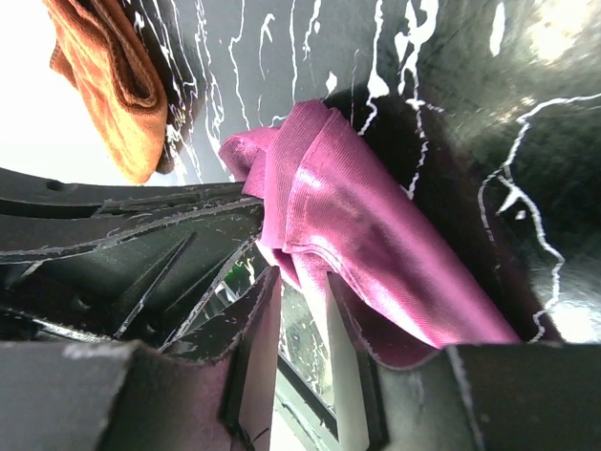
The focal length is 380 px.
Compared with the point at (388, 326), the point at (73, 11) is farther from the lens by 6 in.
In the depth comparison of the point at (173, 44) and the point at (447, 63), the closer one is the point at (447, 63).
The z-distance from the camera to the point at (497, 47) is 3 in.
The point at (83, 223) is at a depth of 5 in.
